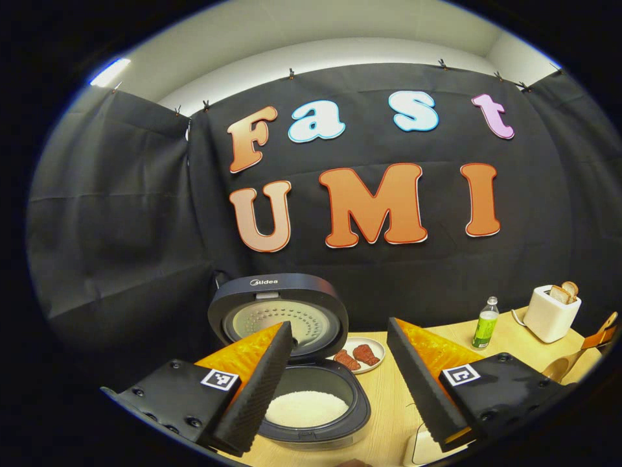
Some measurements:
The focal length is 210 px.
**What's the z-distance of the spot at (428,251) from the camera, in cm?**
Its depth is about 61.0 cm.

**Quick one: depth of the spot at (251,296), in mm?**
Maybe 258 mm.

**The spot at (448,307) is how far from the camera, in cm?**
58.6 cm.

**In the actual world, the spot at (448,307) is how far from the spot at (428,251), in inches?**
Roughly 10.1 in.

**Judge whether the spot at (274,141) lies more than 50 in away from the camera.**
no

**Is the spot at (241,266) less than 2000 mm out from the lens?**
yes

